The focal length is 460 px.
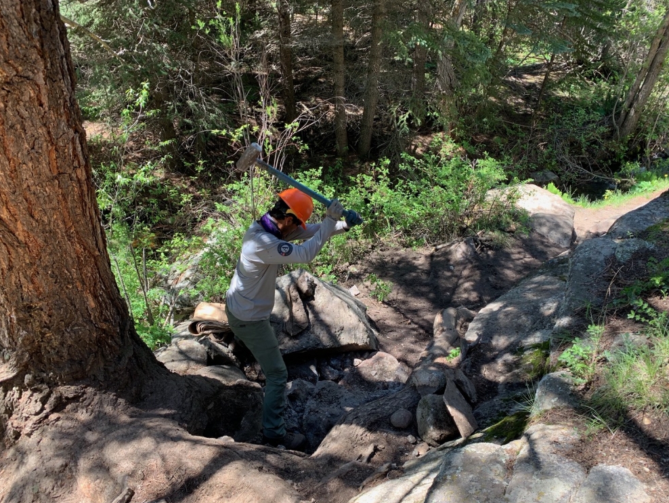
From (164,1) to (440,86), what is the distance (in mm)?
6468

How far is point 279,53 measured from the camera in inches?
445

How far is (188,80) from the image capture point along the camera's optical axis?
9.75 m

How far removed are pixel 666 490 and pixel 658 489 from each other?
3cm

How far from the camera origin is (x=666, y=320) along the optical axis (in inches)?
112

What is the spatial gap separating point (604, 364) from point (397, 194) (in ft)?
18.2

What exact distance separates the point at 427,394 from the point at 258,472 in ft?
4.76

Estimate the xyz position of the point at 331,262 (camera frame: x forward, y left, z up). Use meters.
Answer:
(7.29, 0.05, -0.18)

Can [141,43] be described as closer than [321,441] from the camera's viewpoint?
No

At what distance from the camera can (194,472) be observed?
281cm

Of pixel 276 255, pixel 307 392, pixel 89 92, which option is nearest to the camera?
pixel 276 255

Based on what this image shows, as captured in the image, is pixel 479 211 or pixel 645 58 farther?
pixel 645 58

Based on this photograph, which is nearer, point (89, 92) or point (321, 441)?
point (321, 441)

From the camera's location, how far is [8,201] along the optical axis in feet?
8.32

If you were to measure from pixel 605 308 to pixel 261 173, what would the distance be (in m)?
4.69

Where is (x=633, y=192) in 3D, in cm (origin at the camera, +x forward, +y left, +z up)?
(1138, -744, 147)

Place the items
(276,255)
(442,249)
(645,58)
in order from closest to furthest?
(276,255) < (442,249) < (645,58)

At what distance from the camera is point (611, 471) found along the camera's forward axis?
7.08ft

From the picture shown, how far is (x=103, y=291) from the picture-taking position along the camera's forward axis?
10.1 feet

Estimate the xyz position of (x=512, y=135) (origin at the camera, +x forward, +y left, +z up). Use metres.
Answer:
(14.41, -5.61, 3.65)

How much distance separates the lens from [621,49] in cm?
1471

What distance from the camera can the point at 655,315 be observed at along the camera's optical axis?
2956 mm

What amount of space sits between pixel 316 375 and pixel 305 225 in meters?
1.92
